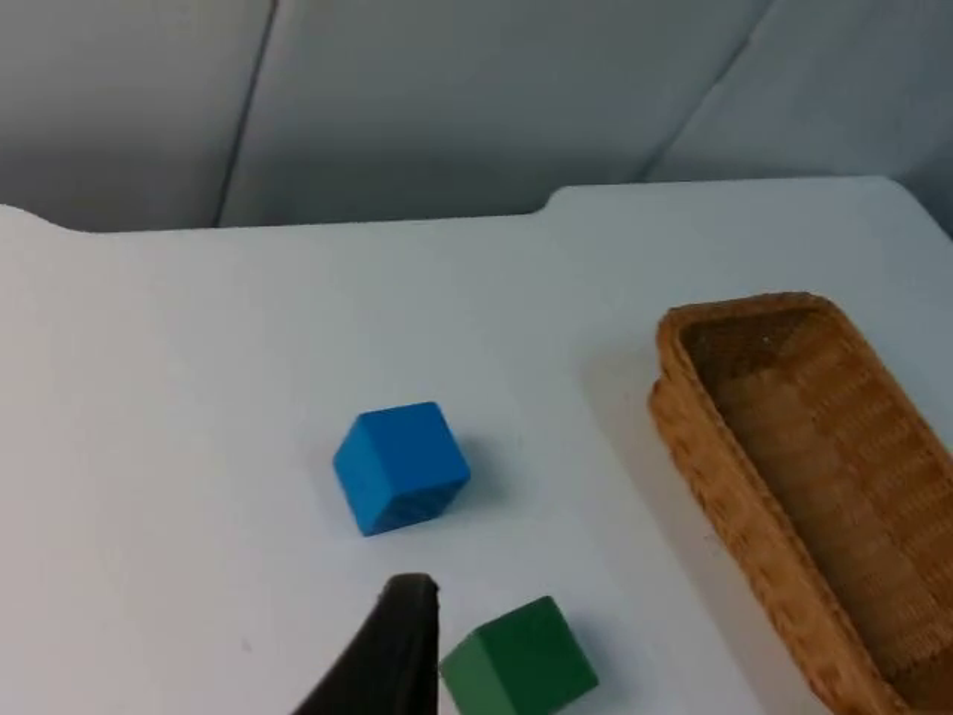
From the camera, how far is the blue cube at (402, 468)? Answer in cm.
I'd estimate 48.2 centimetres.
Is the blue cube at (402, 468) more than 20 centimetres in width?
nope
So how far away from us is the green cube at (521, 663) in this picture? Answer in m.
Estimated at 0.438 metres.
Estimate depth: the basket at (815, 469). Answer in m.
It's about 0.670 metres away.
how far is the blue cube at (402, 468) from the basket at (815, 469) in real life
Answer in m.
Best guess: 0.342 metres.
